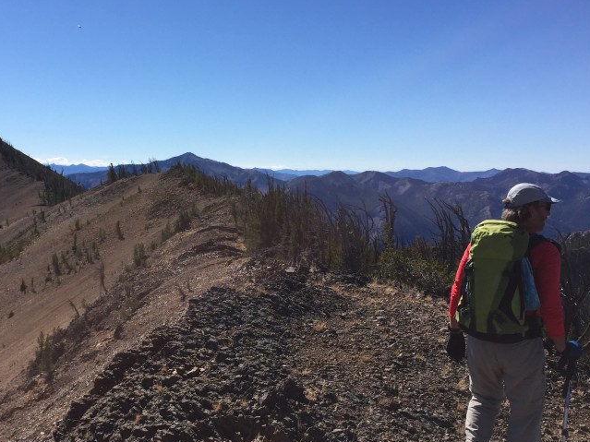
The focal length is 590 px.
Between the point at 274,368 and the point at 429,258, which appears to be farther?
the point at 429,258

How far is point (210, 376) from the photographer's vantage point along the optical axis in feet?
18.0

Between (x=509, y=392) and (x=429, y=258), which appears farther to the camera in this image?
(x=429, y=258)

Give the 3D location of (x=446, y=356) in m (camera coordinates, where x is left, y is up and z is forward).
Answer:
(-1.66, -1.50, 6.55)

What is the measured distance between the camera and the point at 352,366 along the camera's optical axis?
20.0ft

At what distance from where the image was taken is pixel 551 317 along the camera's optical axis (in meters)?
3.83

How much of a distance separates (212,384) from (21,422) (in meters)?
3.04

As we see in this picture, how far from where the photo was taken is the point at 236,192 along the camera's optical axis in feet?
51.2

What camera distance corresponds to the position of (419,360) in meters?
6.37

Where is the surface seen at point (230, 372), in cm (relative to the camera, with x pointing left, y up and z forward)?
(62, -146, 556)

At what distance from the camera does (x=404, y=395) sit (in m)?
5.62

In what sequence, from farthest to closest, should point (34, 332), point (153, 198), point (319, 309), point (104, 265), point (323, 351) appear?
point (153, 198) > point (104, 265) > point (34, 332) > point (319, 309) > point (323, 351)

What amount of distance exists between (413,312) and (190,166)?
42.7 ft

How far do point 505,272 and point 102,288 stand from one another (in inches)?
380

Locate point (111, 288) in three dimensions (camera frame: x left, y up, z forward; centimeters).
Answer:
(367, -135, 1142)

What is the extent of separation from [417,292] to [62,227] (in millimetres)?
14045

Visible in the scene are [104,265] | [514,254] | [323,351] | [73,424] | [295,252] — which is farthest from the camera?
[104,265]

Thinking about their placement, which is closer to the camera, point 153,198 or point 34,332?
point 34,332

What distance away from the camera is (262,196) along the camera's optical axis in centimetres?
1287

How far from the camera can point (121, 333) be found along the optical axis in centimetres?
804

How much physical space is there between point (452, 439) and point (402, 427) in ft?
1.37

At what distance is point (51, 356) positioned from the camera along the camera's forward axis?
908cm

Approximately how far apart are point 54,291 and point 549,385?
1147 centimetres
